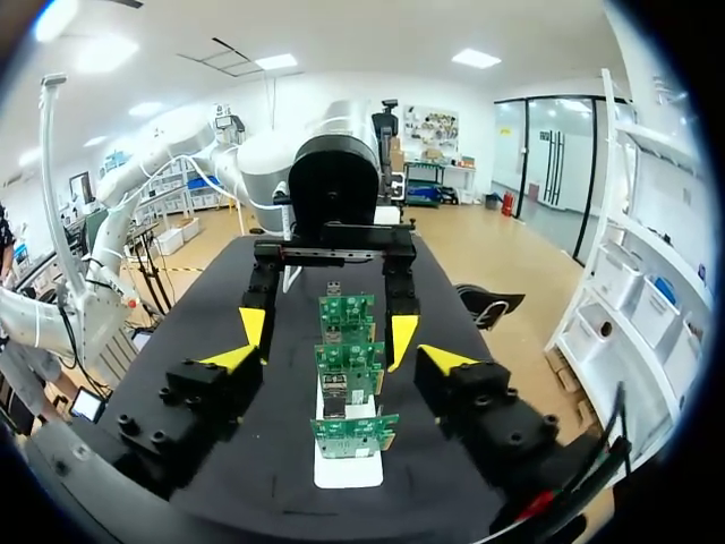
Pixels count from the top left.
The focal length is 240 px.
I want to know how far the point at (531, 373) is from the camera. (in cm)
Roughly 98.0 centimeters.
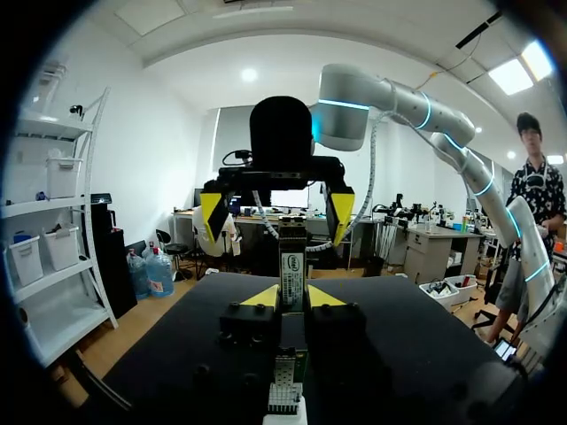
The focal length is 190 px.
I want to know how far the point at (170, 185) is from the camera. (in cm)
Roughly 229.0 centimeters.
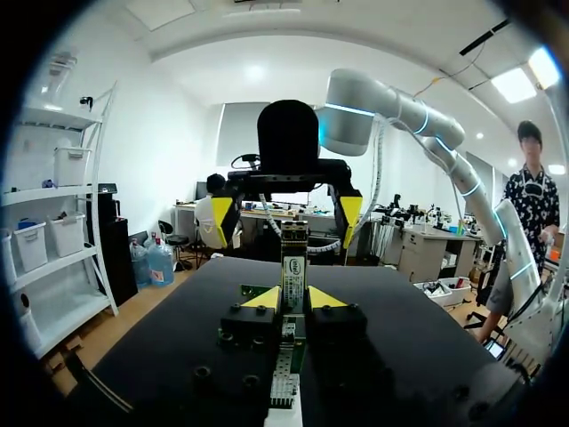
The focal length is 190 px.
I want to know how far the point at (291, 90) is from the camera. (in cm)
Roughly 238.7 centimeters.
